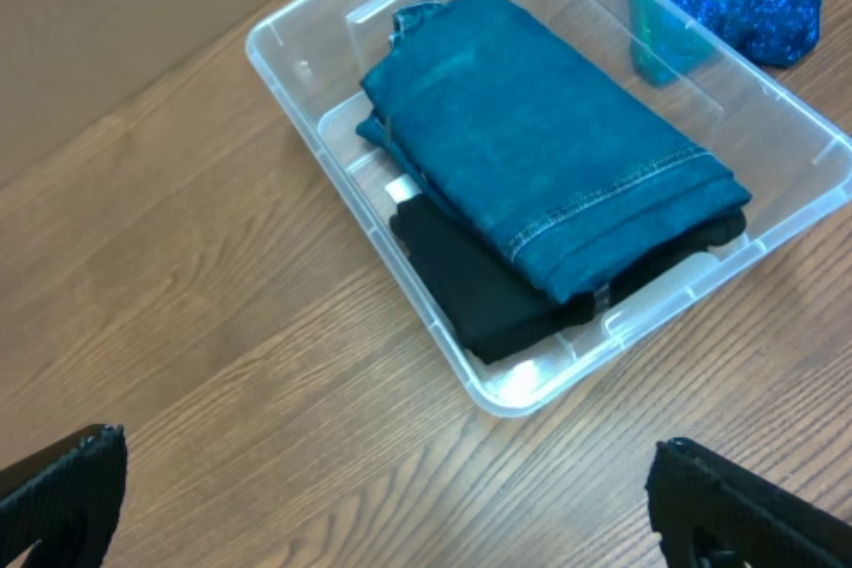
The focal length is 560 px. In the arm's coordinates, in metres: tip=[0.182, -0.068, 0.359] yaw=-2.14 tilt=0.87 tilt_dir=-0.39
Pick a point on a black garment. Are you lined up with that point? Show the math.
Black garment: at (502, 313)
Spot straight below the gripper: (489, 487)
Offset right in the image ≈ 0.019 m
Offset up in the image ≈ 0.117 m
Image right, in the arm's axes = (cos(yaw), sin(yaw)) = (cos(-2.14), sin(-2.14)) = (-0.539, -0.842)
Image up, in the arm's axes = (-sin(yaw), cos(yaw)) = (0.842, -0.539)
Move = offset right * image right + offset up * image up = 0.019 * (-0.539, -0.842) + 0.117 * (0.842, -0.539) = (0.088, -0.079) m
Target = tip + move = (0.182, -0.068) + (0.088, -0.079) = (0.270, -0.147) m
Length of the move = sqrt(0.088^2 + (-0.079)^2) = 0.118 m
Lined up (within 0.02 m)? 0.118 >= 0.02, so no
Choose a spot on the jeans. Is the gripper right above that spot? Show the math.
Jeans: at (545, 157)
Spot straight below the gripper: (489, 487)
Offset right in the image ≈ 0.059 m
Offset up in the image ≈ 0.229 m
Image right, in the arm's axes = (cos(yaw), sin(yaw)) = (cos(-2.14), sin(-2.14)) = (-0.539, -0.842)
Image up, in the arm's axes = (-sin(yaw), cos(yaw)) = (0.842, -0.539)
Move = offset right * image right + offset up * image up = 0.059 * (-0.539, -0.842) + 0.229 * (0.842, -0.539) = (0.161, -0.173) m
Target = tip + move = (0.182, -0.068) + (0.161, -0.173) = (0.343, -0.241) m
Length of the move = sqrt(0.161^2 + (-0.173)^2) = 0.236 m
Lined up (within 0.02 m)? 0.236 >= 0.02, so no
